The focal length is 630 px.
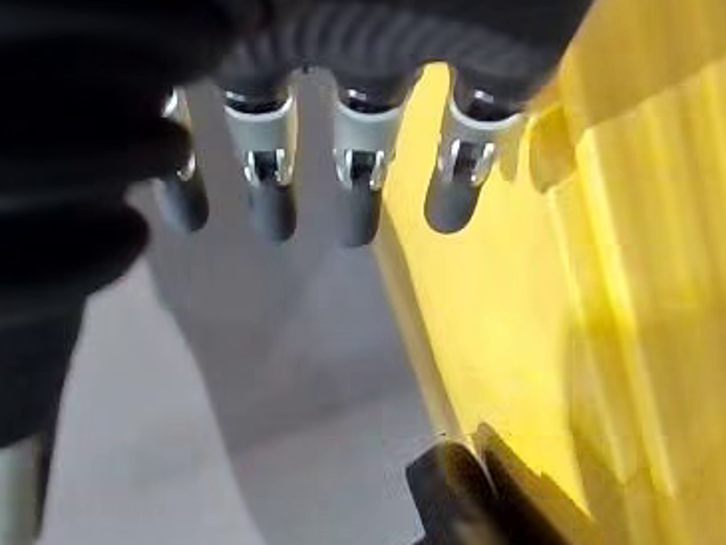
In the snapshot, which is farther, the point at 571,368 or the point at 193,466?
the point at 193,466

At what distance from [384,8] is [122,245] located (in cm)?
4.4

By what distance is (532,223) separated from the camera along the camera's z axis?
192mm

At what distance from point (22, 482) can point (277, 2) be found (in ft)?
0.236

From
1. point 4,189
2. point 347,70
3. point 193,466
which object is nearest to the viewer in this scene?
point 4,189

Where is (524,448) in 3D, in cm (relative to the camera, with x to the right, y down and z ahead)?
(5.6, 6.2, 22.2)

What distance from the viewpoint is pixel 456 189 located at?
0.621 feet

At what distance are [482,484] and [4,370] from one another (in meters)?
0.254

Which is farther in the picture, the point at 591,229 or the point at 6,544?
the point at 591,229

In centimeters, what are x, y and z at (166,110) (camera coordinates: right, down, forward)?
(-2.3, -1.9, 7.5)

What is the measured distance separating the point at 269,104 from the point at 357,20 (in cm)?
7.1

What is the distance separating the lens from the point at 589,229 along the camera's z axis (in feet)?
0.632

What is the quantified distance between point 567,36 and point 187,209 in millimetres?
184

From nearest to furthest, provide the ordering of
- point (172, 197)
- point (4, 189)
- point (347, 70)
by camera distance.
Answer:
point (4, 189) → point (347, 70) → point (172, 197)

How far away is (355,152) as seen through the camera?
18.2 centimetres

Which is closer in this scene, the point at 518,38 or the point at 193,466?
the point at 518,38

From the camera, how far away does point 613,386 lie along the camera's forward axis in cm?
17.8

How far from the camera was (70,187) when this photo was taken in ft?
0.222

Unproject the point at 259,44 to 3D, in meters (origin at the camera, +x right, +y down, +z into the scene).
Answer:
(-0.014, -0.029, 0.085)

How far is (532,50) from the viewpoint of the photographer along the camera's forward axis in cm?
10.7

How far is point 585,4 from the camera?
106 millimetres

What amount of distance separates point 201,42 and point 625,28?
17.9 cm

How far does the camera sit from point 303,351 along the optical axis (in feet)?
2.511
